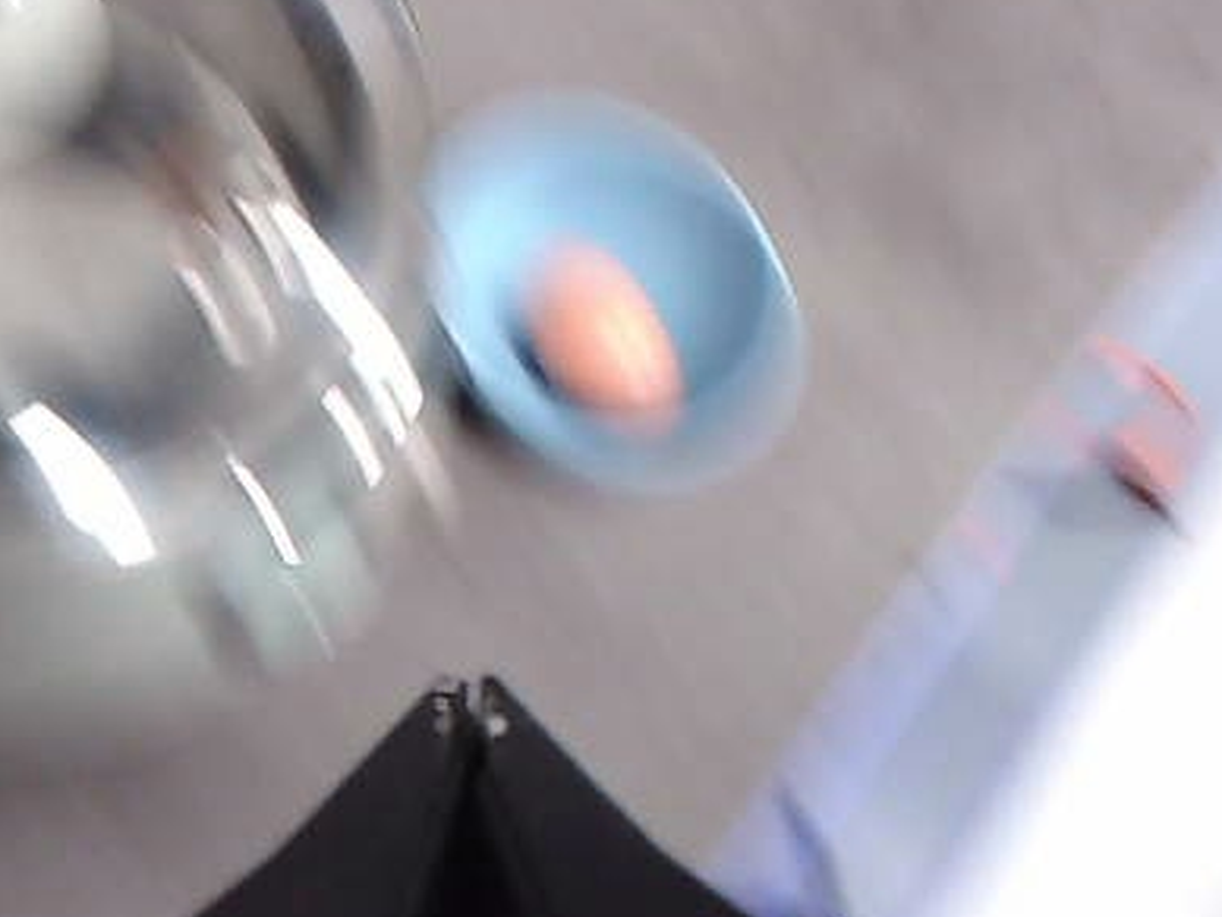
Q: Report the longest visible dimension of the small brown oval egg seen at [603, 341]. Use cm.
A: 6.6 centimetres.
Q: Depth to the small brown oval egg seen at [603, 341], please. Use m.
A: 0.487 metres.
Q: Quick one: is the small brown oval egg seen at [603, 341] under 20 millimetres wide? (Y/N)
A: N.
